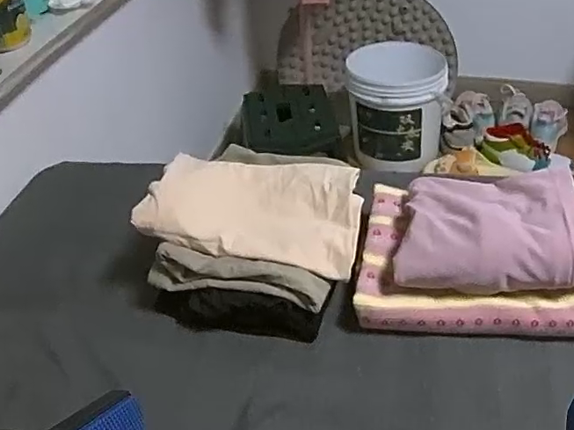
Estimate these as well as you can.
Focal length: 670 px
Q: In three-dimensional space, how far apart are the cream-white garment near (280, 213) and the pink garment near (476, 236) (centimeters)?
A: About 18.7 centimeters apart.
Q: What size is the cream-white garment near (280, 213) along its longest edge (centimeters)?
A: About 19.8 centimeters.
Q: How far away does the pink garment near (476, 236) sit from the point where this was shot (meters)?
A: Somewhere near 0.575 meters.
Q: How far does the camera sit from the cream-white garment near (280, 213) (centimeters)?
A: It's about 63.0 centimeters away.
